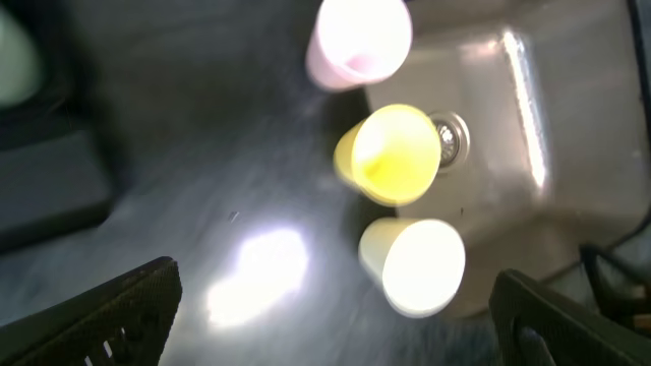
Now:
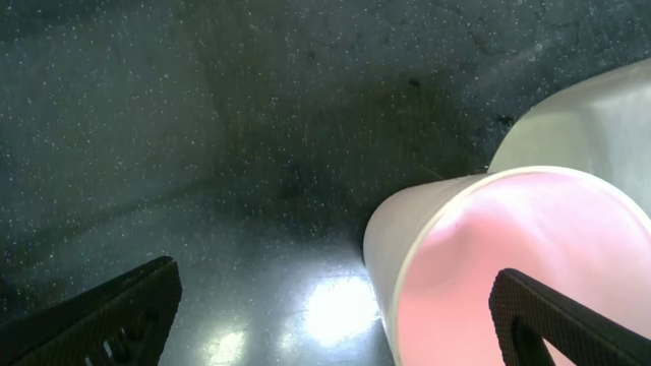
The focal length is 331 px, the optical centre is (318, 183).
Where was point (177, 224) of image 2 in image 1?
[213, 48]
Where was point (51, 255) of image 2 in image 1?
[142, 55]
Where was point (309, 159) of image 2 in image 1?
[284, 25]
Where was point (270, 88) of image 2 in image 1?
out of view
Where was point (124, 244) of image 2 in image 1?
[184, 55]
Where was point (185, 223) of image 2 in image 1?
[218, 48]
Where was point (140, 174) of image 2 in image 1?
[194, 19]
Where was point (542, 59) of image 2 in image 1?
out of view
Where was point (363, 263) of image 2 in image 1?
[310, 82]
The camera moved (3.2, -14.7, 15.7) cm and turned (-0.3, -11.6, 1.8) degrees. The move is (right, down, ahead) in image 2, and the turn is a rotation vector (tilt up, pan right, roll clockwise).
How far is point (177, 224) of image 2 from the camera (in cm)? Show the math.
Same point in image 1: (213, 48)
Lens distortion: small
Without the rotation = (213, 48) rotated by (0.3, 11.6, -1.8) degrees = (279, 54)
Parallax in y = 54 - 224 = -170 px
Pixels from centre = 54 - 183 = -129 px
Depth = (focal length * move down - pixels from centre * move ahead) / parallax = (331 * (-14.7) - (-129) * 15.7) / (-170) = (-4865.7 - (-2025.3)) / (-170) = -2840.4 / (-170) = 16.7 cm
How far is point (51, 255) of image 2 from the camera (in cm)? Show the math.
Same point in image 1: (142, 55)
Lens distortion: small
Without the rotation = (142, 55) rotated by (0.3, 11.6, -1.8) degrees = (217, 68)
Parallax in y = 68 - 255 = -187 px
Pixels from centre = 68 - 183 = -115 px
Depth = (focal length * move down - pixels from centre * move ahead) / parallax = (331 * (-14.7) - (-115) * 15.7) / (-187) = (-4865.7 - (-1805.5)) / (-187) = -3060.2 / (-187) = 16.4 cm
